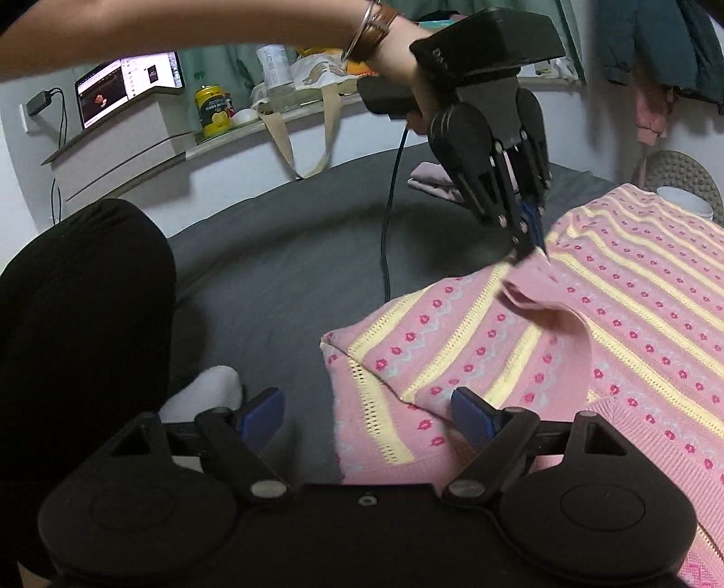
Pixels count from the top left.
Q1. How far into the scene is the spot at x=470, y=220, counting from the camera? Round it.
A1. 0.38 metres

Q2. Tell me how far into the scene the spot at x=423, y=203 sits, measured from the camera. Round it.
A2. 0.44 metres

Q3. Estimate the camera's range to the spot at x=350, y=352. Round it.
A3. 0.24 metres

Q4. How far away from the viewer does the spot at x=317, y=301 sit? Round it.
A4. 0.32 metres

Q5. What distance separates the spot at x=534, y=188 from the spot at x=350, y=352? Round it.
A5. 0.18 metres

